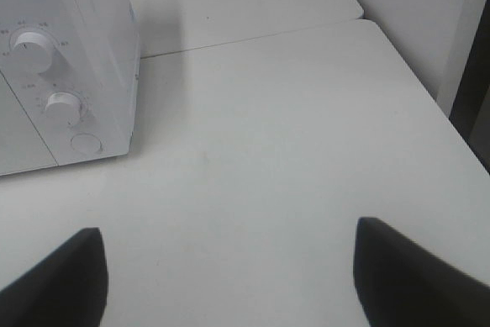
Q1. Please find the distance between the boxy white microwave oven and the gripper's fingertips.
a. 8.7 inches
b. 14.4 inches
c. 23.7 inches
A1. b

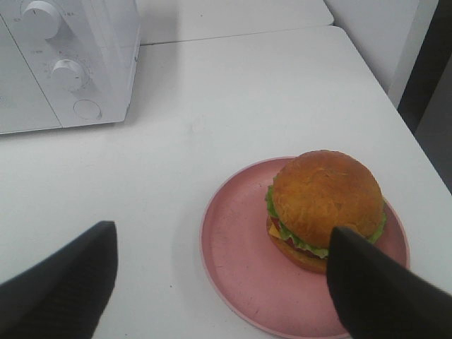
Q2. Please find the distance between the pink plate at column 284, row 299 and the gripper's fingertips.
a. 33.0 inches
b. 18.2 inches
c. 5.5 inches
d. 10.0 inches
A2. d

